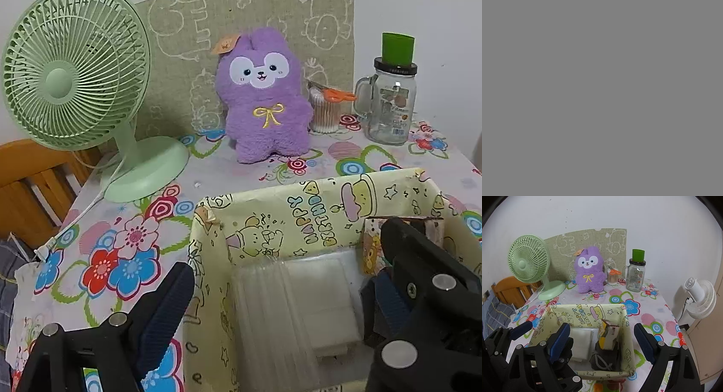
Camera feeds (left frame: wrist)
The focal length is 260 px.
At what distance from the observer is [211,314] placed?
5.91 inches

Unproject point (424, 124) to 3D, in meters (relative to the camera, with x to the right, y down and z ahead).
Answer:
(0.368, -0.149, 0.423)

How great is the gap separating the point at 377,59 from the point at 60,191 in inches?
29.12

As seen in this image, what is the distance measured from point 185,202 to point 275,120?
172mm

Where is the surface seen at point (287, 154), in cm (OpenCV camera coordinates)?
(7.1, -6.4, 39.6)

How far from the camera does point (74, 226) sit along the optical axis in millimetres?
363

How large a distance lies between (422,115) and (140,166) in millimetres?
603

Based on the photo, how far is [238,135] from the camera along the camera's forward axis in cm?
38.4

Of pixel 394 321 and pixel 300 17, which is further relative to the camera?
pixel 300 17

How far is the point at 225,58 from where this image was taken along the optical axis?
1.228 ft

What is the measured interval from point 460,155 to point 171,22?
563 mm

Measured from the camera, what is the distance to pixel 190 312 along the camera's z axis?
0.437 feet

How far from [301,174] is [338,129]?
0.151m

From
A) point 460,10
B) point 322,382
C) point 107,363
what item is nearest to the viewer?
point 107,363

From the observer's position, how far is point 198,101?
18.88 inches

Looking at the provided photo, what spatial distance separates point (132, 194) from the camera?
15.11 inches

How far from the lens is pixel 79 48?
0.683 ft

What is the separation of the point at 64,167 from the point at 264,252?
0.569m

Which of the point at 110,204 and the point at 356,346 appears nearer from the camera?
the point at 356,346

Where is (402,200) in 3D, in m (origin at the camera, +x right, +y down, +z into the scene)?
(0.143, 0.005, 0.202)

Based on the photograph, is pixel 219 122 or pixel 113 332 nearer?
pixel 113 332

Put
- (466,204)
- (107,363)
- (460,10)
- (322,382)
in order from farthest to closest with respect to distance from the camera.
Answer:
(460,10) → (466,204) → (322,382) → (107,363)

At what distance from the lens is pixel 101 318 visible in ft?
0.781
